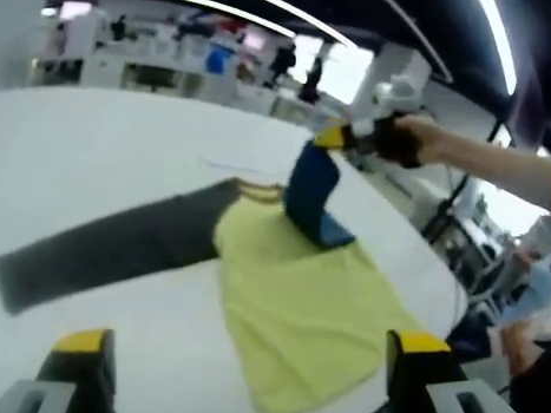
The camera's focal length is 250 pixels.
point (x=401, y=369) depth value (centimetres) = 7
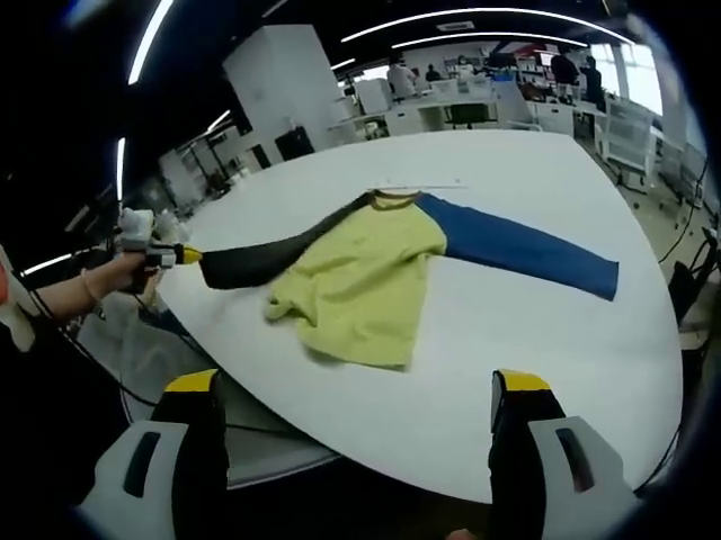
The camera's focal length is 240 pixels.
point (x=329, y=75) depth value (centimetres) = 266
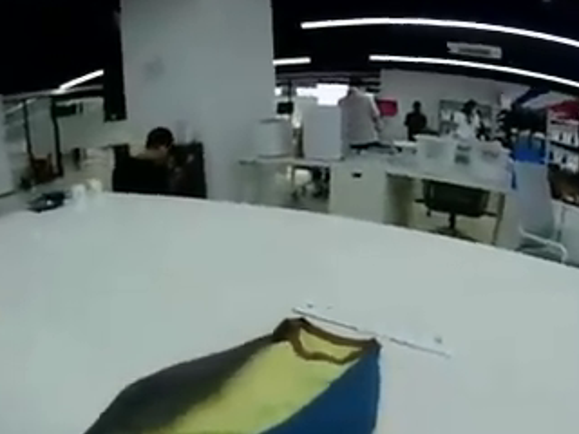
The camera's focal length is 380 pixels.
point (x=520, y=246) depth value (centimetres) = 173
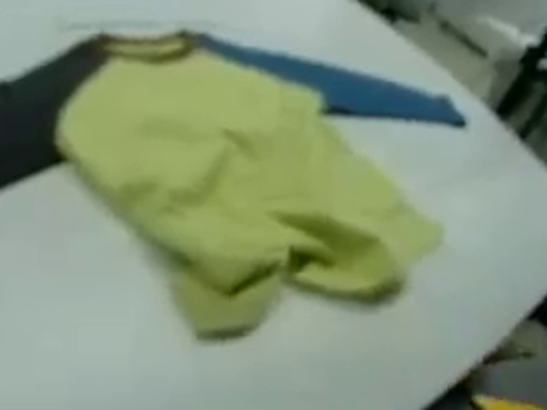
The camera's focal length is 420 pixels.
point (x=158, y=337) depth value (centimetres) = 25
